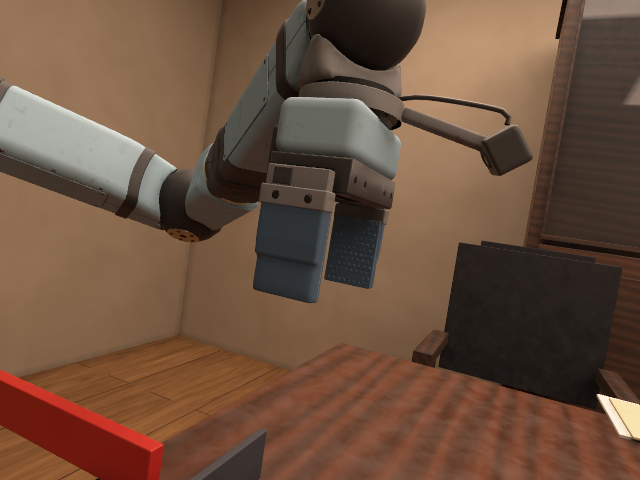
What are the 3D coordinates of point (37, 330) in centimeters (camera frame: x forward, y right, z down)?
(241.5, -156.4, 50.1)

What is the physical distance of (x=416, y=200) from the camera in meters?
2.719

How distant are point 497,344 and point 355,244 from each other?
4.923ft

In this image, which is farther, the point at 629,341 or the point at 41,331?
the point at 41,331

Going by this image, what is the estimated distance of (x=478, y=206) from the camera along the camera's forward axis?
257.0cm

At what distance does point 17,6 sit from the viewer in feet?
6.801

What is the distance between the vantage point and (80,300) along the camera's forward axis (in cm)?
263.0

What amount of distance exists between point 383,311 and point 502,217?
918mm

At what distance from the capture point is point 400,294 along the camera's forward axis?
9.032 feet

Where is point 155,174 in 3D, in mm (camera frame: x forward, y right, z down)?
(569, -215, -86)

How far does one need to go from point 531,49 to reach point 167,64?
7.487ft

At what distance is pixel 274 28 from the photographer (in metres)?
3.151

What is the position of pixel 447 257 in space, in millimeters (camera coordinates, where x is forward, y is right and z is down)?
(2639, 772, 106)

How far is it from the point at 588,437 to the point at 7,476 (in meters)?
1.873

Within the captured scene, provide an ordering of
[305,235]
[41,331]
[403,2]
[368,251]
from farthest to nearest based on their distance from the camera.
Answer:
[41,331] → [368,251] → [403,2] → [305,235]

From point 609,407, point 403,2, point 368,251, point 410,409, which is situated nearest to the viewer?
point 403,2

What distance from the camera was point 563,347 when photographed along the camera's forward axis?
154.8 centimetres

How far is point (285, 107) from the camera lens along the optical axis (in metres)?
0.255

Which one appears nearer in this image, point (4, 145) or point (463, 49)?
point (4, 145)

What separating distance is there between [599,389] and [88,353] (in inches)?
107.24

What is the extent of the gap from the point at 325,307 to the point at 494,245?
4.967ft

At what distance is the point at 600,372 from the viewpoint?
1449 millimetres
